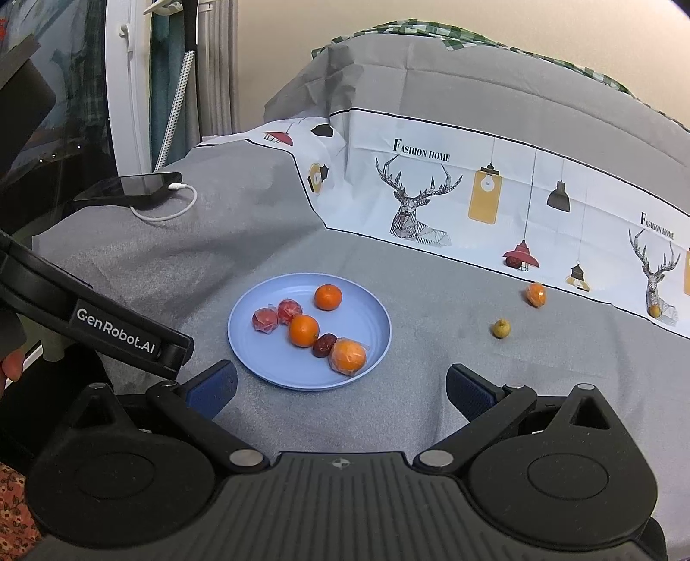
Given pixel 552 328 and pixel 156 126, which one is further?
pixel 156 126

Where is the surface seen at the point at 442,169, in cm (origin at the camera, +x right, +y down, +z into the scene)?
(21.4, -25.6, 64.3)

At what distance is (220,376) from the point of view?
11.2 cm

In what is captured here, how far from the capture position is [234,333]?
1.217 ft

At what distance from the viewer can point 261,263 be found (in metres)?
0.496

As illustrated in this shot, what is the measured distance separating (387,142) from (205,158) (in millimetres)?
398

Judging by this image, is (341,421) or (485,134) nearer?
(341,421)

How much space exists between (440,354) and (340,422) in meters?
0.159

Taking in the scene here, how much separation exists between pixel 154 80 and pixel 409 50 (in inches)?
29.95

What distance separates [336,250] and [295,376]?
0.279 metres

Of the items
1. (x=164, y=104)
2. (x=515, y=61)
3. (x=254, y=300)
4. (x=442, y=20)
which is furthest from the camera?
(x=164, y=104)

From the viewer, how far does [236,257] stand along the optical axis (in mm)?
437

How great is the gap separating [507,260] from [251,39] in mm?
1062

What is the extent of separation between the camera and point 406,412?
1.052ft

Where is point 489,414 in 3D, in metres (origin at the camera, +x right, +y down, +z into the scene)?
(0.038, 0.033, 0.073)

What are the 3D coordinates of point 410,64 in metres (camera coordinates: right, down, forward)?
(0.154, -0.513, 0.600)

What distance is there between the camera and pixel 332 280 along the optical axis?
466 mm

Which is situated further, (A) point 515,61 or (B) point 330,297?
(A) point 515,61

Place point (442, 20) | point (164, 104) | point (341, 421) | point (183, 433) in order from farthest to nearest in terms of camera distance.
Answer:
point (164, 104) → point (442, 20) → point (341, 421) → point (183, 433)

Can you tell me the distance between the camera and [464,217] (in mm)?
631

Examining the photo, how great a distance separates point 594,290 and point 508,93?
46.4cm

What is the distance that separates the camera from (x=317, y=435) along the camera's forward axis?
29.4 cm

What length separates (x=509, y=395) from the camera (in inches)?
3.21
